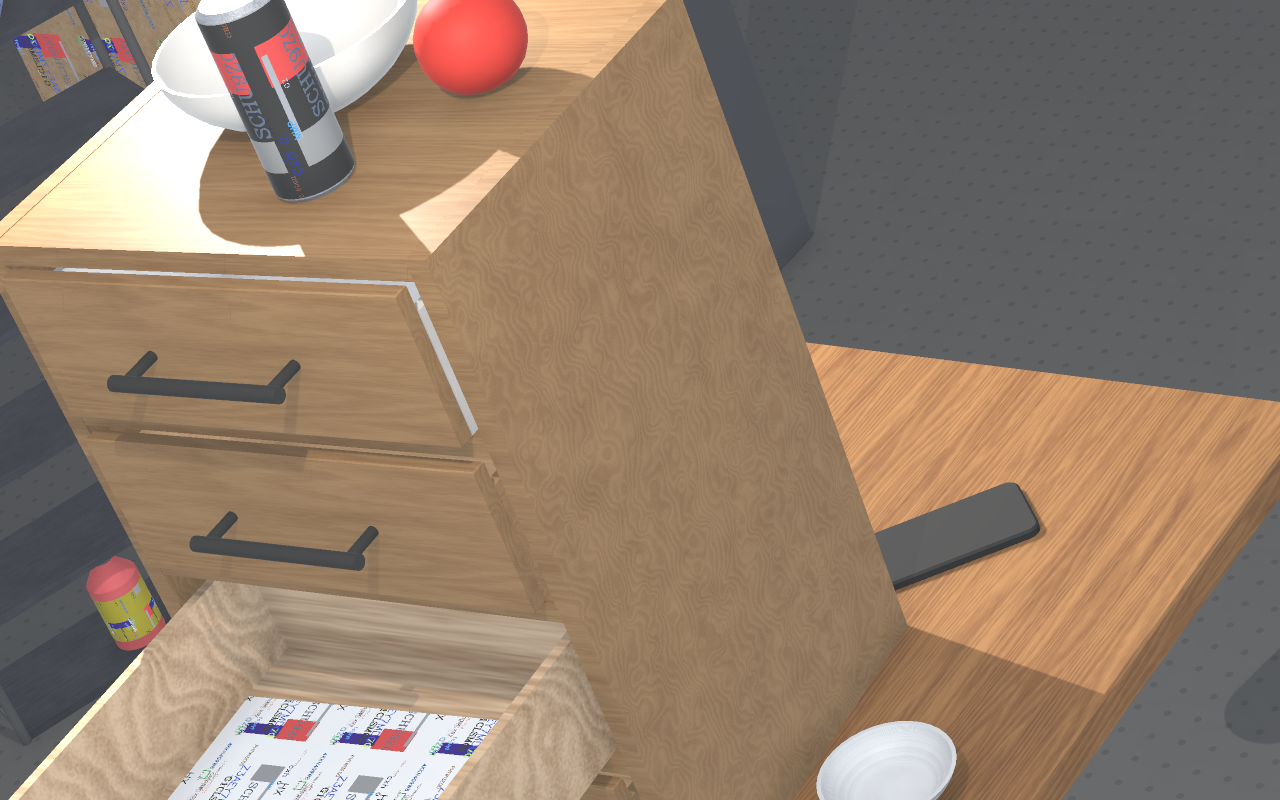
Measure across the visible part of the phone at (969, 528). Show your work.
Actual span ≈ 11.6 cm
Edge pixels: (885, 561), (1029, 506)
Span in pixels = √((1029 - 885)² + (561 - 506)²) = 154 px
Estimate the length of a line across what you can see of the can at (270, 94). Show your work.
Actual span ≈ 5.2 cm
Edge pixels: (237, 109), (316, 74)
Span in pixels = √((316 - 237)² + (109 - 74)²) = 86 px
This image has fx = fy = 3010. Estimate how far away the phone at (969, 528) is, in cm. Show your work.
Distance = focal length · actual span / span in pixels = 3010 · 11.6 / 154 = 226.7 cm
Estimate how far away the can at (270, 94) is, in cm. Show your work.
Distance = focal length · actual span / span in pixels = 3010 · 5.2 / 86 = 182.0 cm
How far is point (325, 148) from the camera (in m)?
1.827
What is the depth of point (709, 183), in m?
1.960
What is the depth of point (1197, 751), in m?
3.156
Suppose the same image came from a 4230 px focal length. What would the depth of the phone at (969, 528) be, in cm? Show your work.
Distance = focal length · actual span / span in pixels = 4230 · 11.6 / 154 = 318.6 cm
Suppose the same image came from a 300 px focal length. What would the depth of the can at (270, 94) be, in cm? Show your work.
Distance = focal length · actual span / span in pixels = 300 · 5.2 / 86 = 18.1 cm
